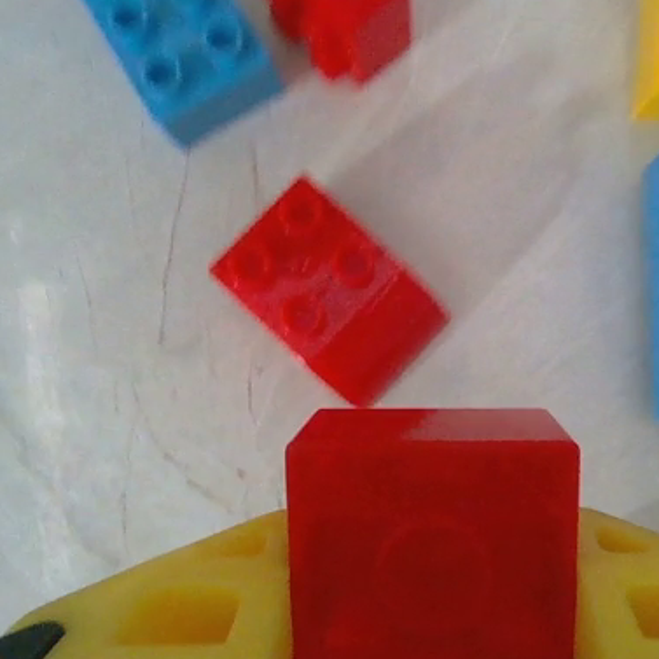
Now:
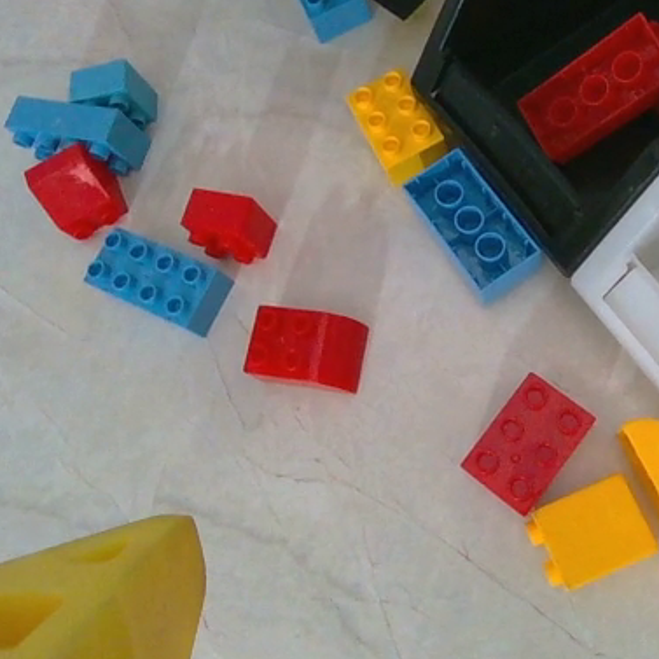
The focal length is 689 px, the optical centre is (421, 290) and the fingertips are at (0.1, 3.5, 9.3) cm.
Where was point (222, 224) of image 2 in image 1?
out of view
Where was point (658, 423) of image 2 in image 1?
out of view
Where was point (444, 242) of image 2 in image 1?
out of view
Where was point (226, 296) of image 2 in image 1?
[258, 107]
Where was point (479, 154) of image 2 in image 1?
out of view
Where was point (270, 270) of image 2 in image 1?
[354, 111]
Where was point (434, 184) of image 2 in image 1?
out of view
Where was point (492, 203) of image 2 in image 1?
out of view
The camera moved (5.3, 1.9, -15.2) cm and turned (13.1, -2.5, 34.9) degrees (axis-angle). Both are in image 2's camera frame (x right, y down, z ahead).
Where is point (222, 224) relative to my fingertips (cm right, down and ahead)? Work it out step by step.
Match in image 1: out of view, so can't triangulate
Depth by eye ≈ 31.1 cm
Right of the camera = (x - centre x) * depth / focal length = (222 - 421) * 31.1 / 689 = -9.0 cm
Down from the camera = (y - centre y) * depth / focal length = (224 - 290) * 31.1 / 689 = -3.0 cm
From the fingertips = (right, down, depth) - fingertips = (-9.0, -3.0, 31.1) - (0.1, 3.5, 9.3) = (-9.1, -6.5, 21.8) cm
Would the fingertips close on that exact spot? no
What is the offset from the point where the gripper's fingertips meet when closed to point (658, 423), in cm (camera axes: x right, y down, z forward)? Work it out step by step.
Match in image 1: out of view, so can't triangulate
Depth by eye ≈ 25.3 cm
Right of the camera = (x - centre x) * depth / focal length = (658 - 421) * 25.3 / 689 = 8.7 cm
Down from the camera = (y - centre y) * depth / focal length = (423 - 290) * 25.3 / 689 = 4.9 cm
From the fingertips = (right, down, depth) - fingertips = (8.7, 4.9, 25.3) - (0.1, 3.5, 9.3) = (8.6, 1.4, 16.0) cm
Would the fingertips close on that exact spot? no
